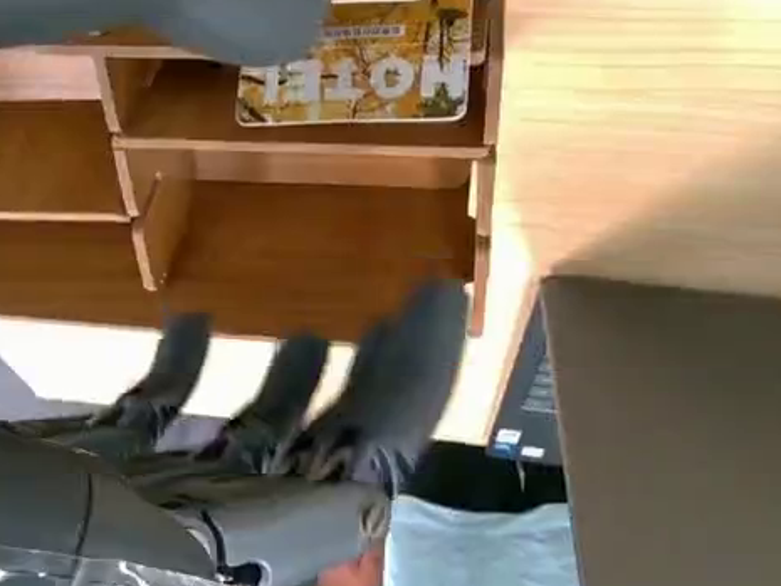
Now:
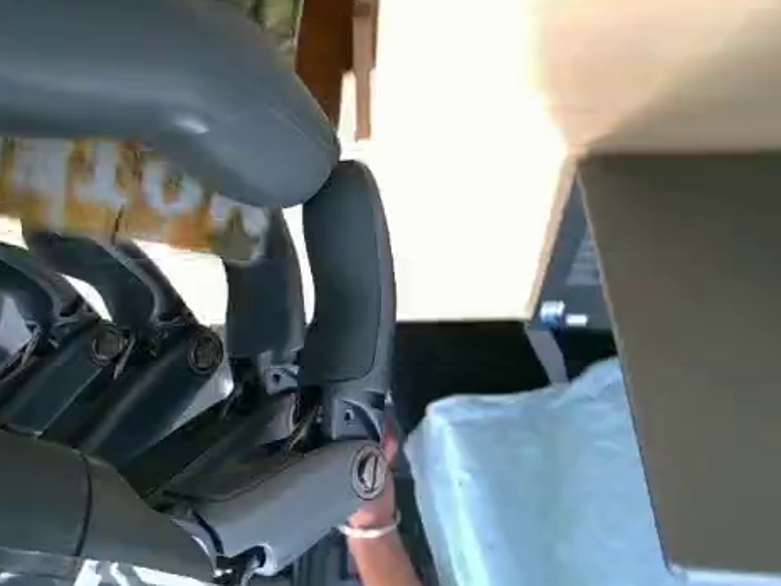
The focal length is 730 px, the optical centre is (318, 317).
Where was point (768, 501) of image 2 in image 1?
out of view
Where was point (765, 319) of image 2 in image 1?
[716, 453]
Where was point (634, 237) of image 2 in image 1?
[590, 357]
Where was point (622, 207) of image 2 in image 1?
[582, 328]
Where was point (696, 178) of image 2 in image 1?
[657, 311]
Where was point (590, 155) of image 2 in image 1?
[554, 274]
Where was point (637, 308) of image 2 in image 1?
[587, 425]
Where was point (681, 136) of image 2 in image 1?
[645, 269]
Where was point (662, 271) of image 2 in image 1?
[616, 393]
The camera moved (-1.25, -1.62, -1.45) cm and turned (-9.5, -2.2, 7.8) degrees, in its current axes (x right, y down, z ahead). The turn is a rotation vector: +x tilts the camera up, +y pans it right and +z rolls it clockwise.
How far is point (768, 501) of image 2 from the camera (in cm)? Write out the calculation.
In image 1: out of view, so can't triangulate
Estimated depth ≈ 22.3 cm
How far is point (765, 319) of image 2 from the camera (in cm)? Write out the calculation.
In image 1: (716, 453)
Lens distortion: small
Corrected for the turn = (716, 453) rotated by (9.5, 2.2, -7.8) degrees = (755, 275)
Parallax in y = 275 - 319 = -44 px
Pixels from centre = 275 - 317 = -42 px
Depth = (focal length * move down - pixels from centre * move ahead) / parallax = (730 * (-1.62) - (-42) * (-1.45)) / (-44) = (-1182.6 - 60.9) / (-44) = -1243.5 / (-44) = 28.3 cm
